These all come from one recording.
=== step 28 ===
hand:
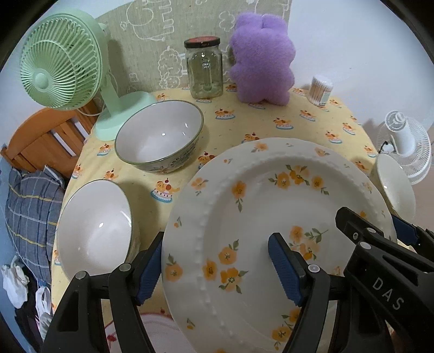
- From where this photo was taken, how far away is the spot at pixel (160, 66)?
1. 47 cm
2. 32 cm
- 2
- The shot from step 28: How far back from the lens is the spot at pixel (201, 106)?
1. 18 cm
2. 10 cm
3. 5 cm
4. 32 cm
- 4
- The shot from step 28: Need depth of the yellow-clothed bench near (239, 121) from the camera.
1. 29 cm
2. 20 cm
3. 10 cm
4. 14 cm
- 1
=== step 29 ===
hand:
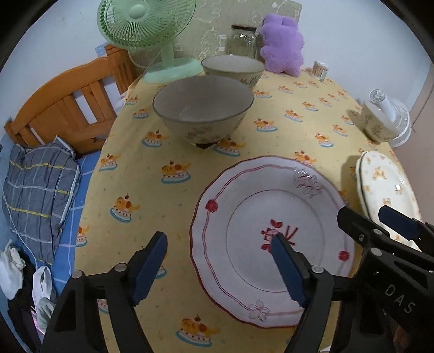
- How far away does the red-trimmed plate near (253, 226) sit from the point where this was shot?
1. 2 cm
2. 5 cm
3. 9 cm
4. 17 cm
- 4
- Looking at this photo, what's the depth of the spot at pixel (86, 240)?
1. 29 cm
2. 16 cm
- 2
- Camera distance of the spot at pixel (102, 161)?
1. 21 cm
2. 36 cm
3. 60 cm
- 1
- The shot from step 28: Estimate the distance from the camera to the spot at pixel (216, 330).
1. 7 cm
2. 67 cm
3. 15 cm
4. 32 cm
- 1
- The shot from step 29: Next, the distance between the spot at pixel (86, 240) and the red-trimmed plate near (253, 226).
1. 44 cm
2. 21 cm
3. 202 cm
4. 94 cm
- 2
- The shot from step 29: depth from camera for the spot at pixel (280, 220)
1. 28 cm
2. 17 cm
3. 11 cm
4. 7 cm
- 2
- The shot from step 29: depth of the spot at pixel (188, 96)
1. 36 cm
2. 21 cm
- 2
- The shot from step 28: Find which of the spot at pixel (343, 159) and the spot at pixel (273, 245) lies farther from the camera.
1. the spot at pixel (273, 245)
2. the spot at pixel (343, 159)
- 2
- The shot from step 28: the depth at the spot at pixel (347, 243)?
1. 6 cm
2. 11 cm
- 2
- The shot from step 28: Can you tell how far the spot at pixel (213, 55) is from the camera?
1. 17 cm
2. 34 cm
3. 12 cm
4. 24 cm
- 4
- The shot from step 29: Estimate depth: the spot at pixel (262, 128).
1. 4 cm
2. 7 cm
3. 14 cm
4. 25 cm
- 4
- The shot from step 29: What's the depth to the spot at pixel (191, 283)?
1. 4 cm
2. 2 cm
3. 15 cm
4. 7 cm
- 3
